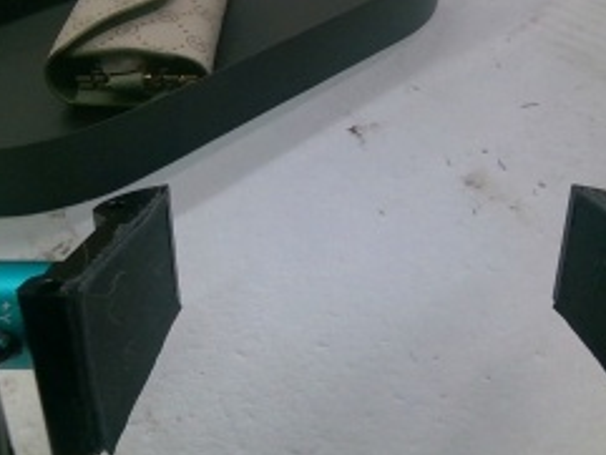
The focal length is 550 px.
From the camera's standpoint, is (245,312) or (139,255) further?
(245,312)

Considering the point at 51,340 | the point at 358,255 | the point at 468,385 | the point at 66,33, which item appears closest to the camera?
the point at 51,340

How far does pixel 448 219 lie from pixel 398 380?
6.5 cm

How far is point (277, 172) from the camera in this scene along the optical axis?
207 millimetres

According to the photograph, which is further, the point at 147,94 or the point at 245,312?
the point at 147,94

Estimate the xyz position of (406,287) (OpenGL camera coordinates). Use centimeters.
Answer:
(3.3, -1.9, -17.4)

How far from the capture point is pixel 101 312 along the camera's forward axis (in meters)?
0.077

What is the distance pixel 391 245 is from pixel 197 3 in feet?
0.460

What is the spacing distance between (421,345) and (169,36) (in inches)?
6.05

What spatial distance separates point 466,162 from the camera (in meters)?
0.213

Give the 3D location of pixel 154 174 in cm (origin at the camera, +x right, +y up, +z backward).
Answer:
(-5.5, 2.0, -20.5)

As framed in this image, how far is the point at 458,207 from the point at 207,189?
9.2cm

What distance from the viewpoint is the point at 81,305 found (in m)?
0.072

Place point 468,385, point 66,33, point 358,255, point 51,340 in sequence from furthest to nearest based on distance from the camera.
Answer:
point 66,33 → point 358,255 → point 468,385 → point 51,340

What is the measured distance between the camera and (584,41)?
0.275 meters

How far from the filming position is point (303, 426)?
0.475ft

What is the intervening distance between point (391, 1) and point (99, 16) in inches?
4.90

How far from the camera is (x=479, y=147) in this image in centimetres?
21.9

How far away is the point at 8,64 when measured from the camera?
246mm

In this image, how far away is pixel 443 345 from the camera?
0.161m

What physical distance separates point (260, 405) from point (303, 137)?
0.112 m

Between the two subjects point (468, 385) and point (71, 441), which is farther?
point (468, 385)

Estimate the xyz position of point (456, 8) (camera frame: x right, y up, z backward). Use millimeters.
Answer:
(85, 120, -294)
